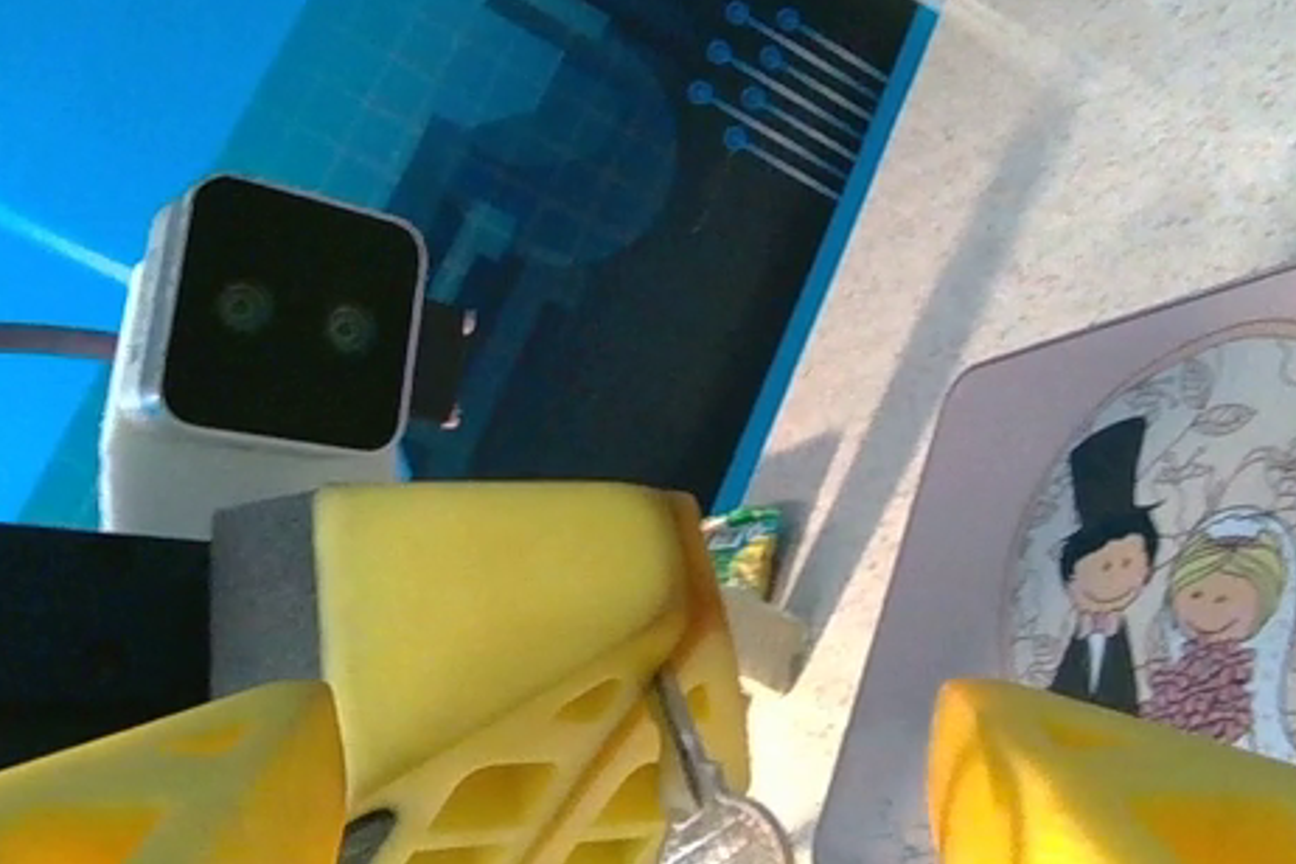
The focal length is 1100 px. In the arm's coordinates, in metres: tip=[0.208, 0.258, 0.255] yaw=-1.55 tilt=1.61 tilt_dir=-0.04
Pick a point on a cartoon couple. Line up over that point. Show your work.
Cartoon couple: pixel (1204, 573)
Where the gripper would land: below the image
Offset right in the image: about -0.002 m
Offset up in the image: about 0.138 m
Image right, in the arm's axes = (cos(yaw), sin(yaw)) = (cos(-1.55), sin(-1.55)) = (0.021, -1.000)
Image up, in the arm's axes = (-sin(yaw), cos(yaw)) = (1.000, 0.021)
Move = offset right * image right + offset up * image up = -0.002 * (0.021, -1.000) + 0.138 * (1.000, 0.021) = (0.138, 0.005) m
New position = tip + move = (0.208, 0.258) + (0.138, 0.005) = (0.346, 0.263) m
Length of the move = sqrt(0.138^2 + 0.005^2) = 0.138 m
Lined up to begin with (within 0.02 m)? 0.138 >= 0.02, so no
